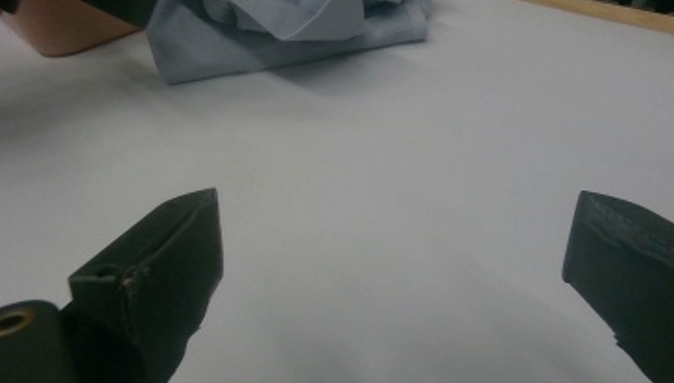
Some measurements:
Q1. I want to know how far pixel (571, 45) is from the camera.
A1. Its depth is about 32.4 cm.

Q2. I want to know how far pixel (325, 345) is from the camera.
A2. Its depth is about 16.5 cm.

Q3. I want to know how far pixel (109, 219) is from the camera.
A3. Its depth is about 22.5 cm.

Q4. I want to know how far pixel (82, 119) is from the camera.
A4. Its depth is about 29.8 cm.

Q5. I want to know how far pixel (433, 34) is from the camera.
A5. Its depth is about 35.5 cm.

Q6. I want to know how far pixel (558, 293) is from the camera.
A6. Its depth is about 17.2 cm.

